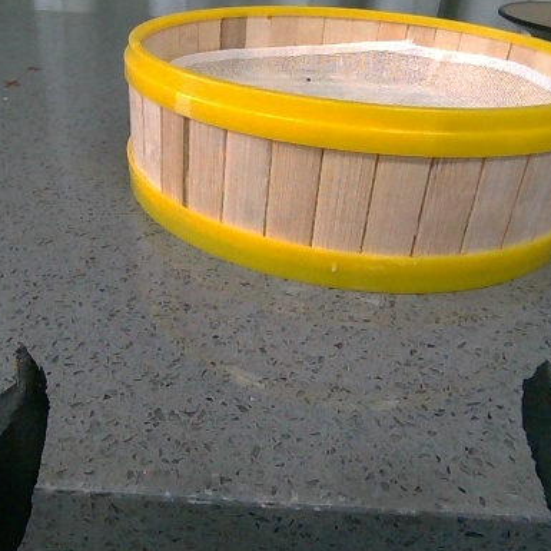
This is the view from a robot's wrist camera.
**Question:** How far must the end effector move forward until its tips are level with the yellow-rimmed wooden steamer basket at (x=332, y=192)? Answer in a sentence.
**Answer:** For the fingertips to be even with the yellow-rimmed wooden steamer basket at (x=332, y=192), the arm must advance 0.106 meters.

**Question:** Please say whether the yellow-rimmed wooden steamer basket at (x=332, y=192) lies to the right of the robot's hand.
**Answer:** yes

